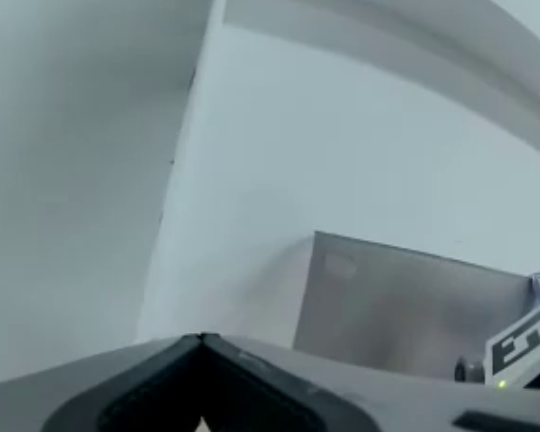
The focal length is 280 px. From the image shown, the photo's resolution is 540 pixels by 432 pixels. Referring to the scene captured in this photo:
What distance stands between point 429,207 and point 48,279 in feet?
2.091

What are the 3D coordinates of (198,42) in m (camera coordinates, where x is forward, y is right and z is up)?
(0.257, -0.066, 0.178)

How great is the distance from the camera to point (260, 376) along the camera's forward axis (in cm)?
8.1

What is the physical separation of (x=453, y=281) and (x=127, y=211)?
1.081 feet

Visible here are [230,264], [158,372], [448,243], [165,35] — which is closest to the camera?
[158,372]

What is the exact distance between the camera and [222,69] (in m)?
0.452

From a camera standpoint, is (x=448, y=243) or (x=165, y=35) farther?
(x=448, y=243)

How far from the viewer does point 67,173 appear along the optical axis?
0.747 ft

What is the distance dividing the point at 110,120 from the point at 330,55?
432 mm

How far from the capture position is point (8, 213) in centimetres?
21.2

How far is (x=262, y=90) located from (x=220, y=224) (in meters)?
0.241

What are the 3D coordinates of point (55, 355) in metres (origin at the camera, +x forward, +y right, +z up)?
(0.228, -0.213, -0.152)

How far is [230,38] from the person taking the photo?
45.4 centimetres

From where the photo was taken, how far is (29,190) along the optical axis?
218 mm

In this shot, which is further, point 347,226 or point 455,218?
point 455,218

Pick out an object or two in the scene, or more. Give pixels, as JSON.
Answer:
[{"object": "basket", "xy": [417, 306]}]

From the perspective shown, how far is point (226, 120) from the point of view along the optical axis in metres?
0.456

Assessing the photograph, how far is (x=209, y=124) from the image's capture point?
1.472 feet
